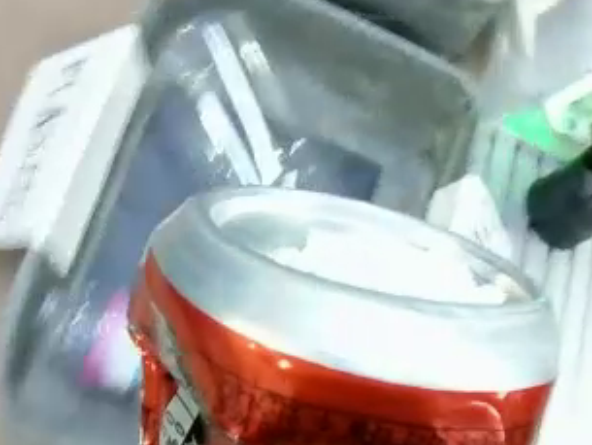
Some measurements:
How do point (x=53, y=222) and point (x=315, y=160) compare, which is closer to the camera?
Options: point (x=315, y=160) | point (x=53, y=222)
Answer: point (x=53, y=222)
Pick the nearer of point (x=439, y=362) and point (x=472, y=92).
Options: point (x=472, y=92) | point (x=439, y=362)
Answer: point (x=439, y=362)
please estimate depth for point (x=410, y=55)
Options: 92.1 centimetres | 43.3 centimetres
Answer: 43.3 centimetres
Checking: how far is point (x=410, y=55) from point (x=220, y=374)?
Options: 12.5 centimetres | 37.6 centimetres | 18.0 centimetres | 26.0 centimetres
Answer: 37.6 centimetres
